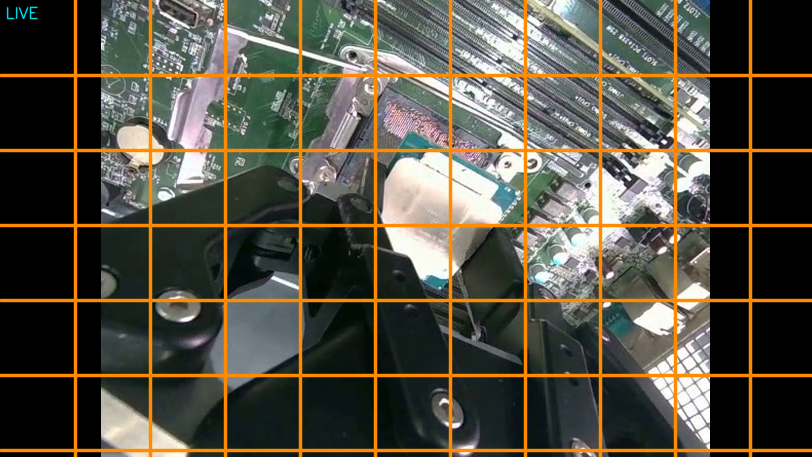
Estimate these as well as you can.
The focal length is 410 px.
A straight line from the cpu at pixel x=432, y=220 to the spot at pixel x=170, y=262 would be 96 millimeters long.
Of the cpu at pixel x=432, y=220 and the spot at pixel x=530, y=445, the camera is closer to the spot at pixel x=530, y=445.
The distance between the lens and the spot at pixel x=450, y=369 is 71 millimeters.
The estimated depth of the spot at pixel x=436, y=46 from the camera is 162 millimeters.
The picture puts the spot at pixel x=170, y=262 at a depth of 68 millimeters.
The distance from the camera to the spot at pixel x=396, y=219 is 150 millimeters.
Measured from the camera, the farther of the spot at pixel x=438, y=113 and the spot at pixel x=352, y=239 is the spot at pixel x=438, y=113.
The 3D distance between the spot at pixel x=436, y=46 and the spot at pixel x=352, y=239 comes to 102 millimeters.
